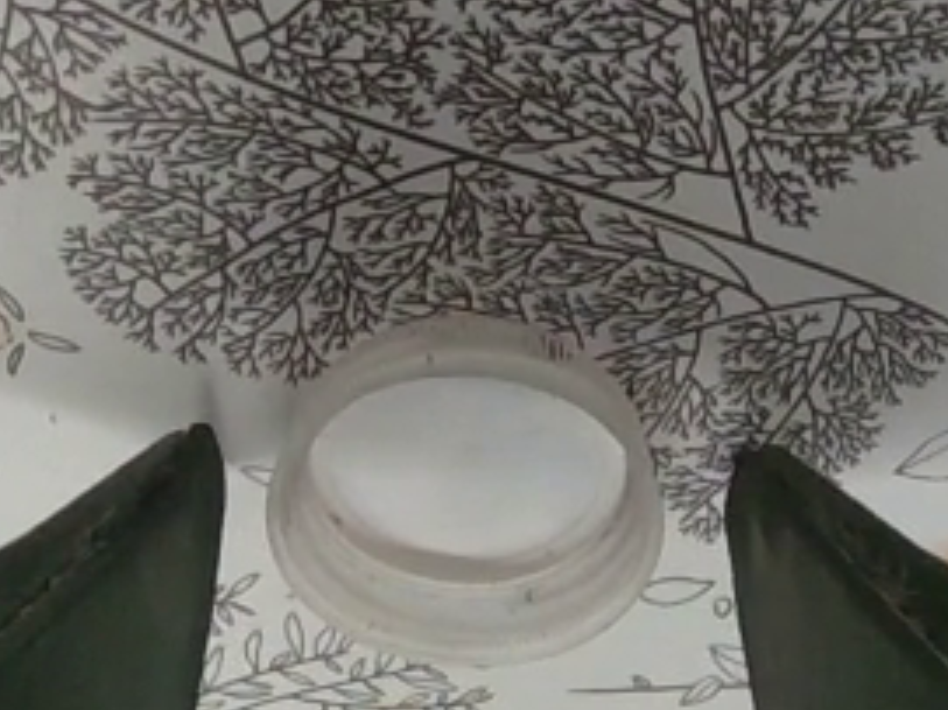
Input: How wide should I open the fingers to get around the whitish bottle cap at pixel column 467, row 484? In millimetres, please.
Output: 43 mm.
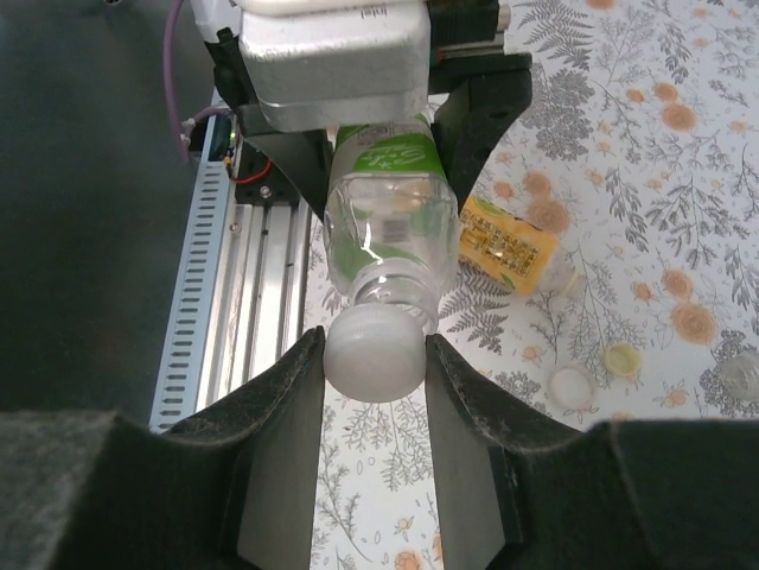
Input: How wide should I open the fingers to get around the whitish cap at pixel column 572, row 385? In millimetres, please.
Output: 40 mm.
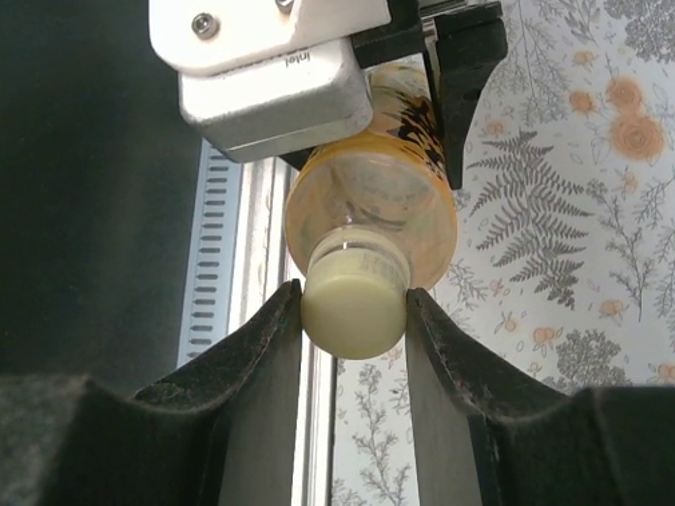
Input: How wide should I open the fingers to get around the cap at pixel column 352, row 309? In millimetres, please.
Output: 26 mm.
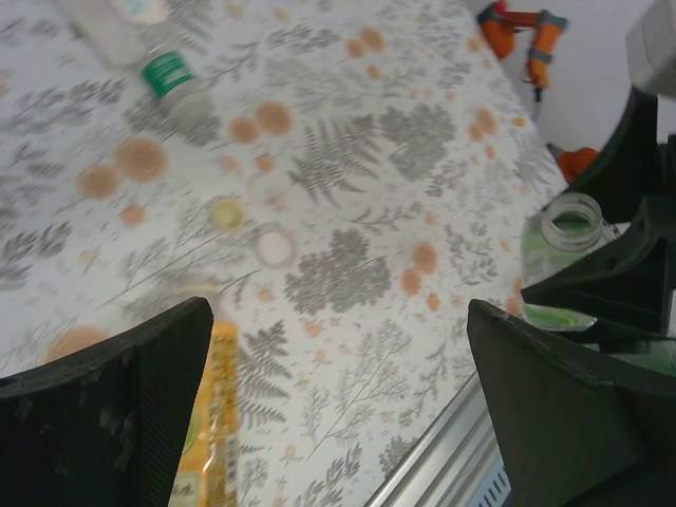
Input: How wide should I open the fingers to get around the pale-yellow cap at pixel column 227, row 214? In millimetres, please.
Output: 32 mm.
